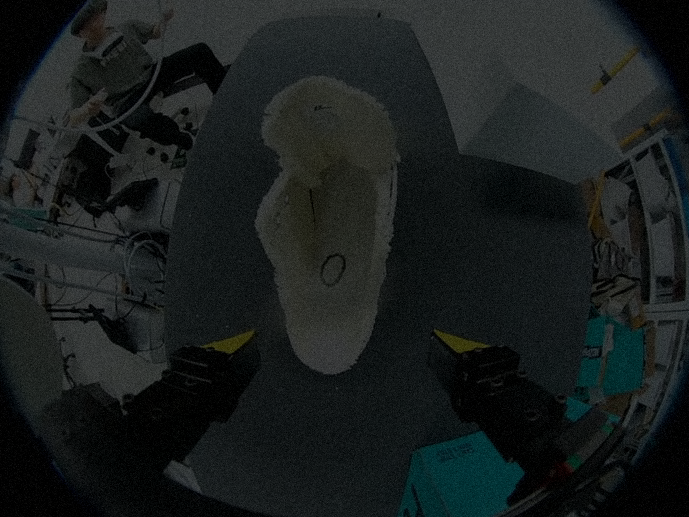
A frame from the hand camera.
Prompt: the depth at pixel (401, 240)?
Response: It's 0.237 m away.

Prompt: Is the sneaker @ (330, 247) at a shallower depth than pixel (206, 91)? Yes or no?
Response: yes

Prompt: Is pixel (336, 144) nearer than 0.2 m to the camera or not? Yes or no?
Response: yes

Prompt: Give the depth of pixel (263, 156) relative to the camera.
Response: Close to 0.248 m.

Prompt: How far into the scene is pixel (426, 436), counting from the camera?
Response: It's roughly 0.207 m from the lens.

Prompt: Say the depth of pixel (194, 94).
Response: Around 1.099 m.

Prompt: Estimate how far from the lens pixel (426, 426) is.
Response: Depth: 0.209 m.

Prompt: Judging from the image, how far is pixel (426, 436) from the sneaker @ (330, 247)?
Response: Roughly 0.261 m in a straight line.

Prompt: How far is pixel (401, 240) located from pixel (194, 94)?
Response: Roughly 1.891 m in a straight line.

